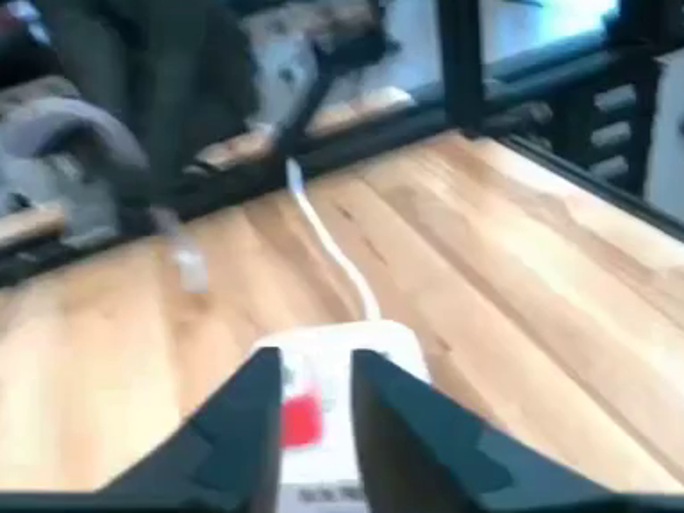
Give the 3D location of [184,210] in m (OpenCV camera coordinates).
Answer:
(-0.163, -0.048, 0.584)

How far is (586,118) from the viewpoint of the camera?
27.49 inches

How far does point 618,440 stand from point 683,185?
5.451 feet

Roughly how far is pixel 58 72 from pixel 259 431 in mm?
232

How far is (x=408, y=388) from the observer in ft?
0.28

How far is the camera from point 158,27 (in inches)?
8.78

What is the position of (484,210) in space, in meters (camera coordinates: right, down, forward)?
(0.119, -0.039, 0.513)

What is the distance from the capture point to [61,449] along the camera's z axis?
1.181ft

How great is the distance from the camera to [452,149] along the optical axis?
24.27 inches

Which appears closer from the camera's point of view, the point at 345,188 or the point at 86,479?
the point at 86,479

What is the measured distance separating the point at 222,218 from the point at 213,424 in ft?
1.73

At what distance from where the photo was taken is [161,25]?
22.3 centimetres

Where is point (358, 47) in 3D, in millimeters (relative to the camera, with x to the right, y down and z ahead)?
(6, -91, 258)

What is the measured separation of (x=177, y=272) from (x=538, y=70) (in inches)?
18.50

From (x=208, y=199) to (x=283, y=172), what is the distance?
3.28 inches

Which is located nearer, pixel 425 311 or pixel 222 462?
pixel 222 462

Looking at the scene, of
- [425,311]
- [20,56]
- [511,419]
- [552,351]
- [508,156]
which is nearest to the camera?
[20,56]

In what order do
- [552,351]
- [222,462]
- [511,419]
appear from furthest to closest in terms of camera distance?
[552,351] > [511,419] > [222,462]

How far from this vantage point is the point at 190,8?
22.4cm

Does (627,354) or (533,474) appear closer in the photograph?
(533,474)

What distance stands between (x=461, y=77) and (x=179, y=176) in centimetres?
48.6

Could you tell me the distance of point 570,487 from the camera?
6.1 cm

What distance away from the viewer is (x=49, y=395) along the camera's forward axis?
1.328 feet
